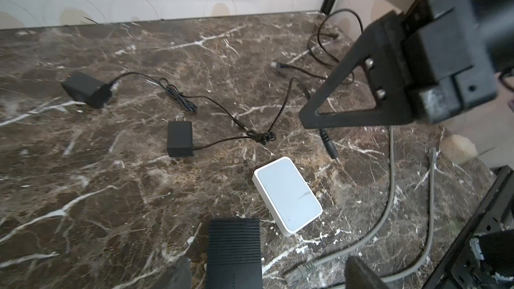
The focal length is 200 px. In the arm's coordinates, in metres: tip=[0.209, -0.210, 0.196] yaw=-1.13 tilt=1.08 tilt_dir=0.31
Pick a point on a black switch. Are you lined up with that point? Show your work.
Black switch: at (232, 271)
Spot straight below the gripper: (232, 288)
Error right in the picture ≈ -0.001 m
Error up in the picture ≈ 0.016 m
Picture right, in the arm's axes = (cos(yaw), sin(yaw)) = (cos(-1.13), sin(-1.13)) = (0.427, -0.904)
Picture up, in the arm's axes = (-sin(yaw), cos(yaw)) = (0.904, 0.427)
Move = error right · picture right + error up · picture up = -0.001 · (0.427, -0.904) + 0.016 · (0.904, 0.427) = (0.014, 0.008) m
New position = tip + move = (0.209, -0.210) + (0.014, 0.008) = (0.223, -0.202) m
Length of the move = √(0.014² + 0.008²) = 0.016 m
Lined up (within 0.02 m)? 0.016 < 0.02, so yes
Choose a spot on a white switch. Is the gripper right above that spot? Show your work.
White switch: at (286, 195)
Spot straight below the gripper: (232, 288)
Error right in the picture ≈ 0.072 m
Error up in the picture ≈ 0.113 m
Picture right, in the arm's axes = (cos(yaw), sin(yaw)) = (cos(-1.13), sin(-1.13)) = (0.427, -0.904)
Picture up, in the arm's axes = (-sin(yaw), cos(yaw)) = (0.904, 0.427)
Move = error right · picture right + error up · picture up = 0.072 · (0.427, -0.904) + 0.113 · (0.904, 0.427) = (0.133, -0.017) m
New position = tip + move = (0.209, -0.210) + (0.133, -0.017) = (0.342, -0.227) m
Length of the move = √(0.133² + (-0.017)²) = 0.134 m
Lined up (within 0.02 m)? 0.134 ≥ 0.02, so no
